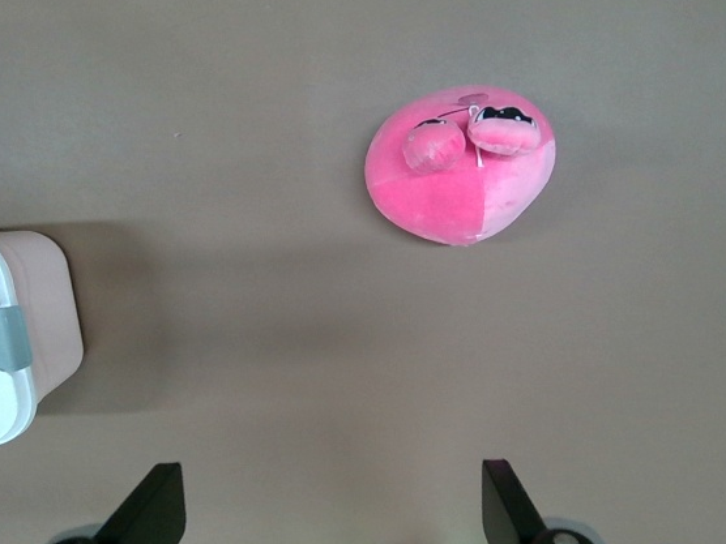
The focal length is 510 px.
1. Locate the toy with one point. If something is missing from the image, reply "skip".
(461, 172)
